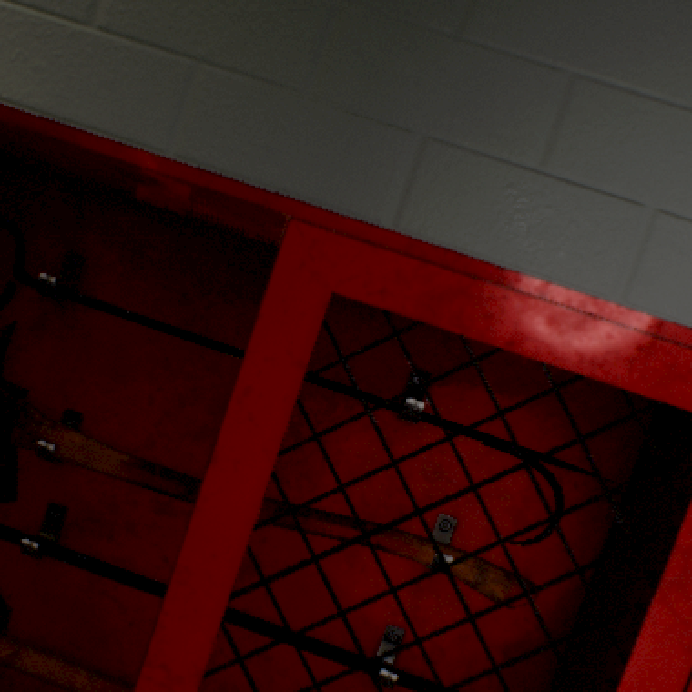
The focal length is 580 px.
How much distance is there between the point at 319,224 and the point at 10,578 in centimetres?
86

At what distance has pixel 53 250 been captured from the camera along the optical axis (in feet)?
3.31

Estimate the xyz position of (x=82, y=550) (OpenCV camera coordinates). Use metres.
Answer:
(-0.48, 0.37, 1.00)

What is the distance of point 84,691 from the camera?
947 mm

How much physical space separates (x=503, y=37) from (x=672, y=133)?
32 cm

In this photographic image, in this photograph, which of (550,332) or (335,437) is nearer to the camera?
(550,332)

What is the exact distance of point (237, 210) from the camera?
79cm

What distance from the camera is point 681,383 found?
2.34 ft

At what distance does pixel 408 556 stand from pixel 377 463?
16cm

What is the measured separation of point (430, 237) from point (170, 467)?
1.98 feet

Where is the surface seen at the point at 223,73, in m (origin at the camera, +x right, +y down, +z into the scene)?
(-0.22, -0.47, 1.03)

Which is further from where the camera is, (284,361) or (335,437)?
(335,437)

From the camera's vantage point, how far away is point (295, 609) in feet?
3.26

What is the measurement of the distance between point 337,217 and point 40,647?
36.7 inches

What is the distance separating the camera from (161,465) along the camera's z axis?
97 cm

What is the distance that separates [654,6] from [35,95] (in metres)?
1.06

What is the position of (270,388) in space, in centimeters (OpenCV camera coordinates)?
(-10, 5, 71)

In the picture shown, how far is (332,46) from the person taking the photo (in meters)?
1.03

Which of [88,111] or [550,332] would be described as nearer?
[550,332]

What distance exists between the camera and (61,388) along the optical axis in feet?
3.29

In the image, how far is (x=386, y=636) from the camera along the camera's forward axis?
99 cm
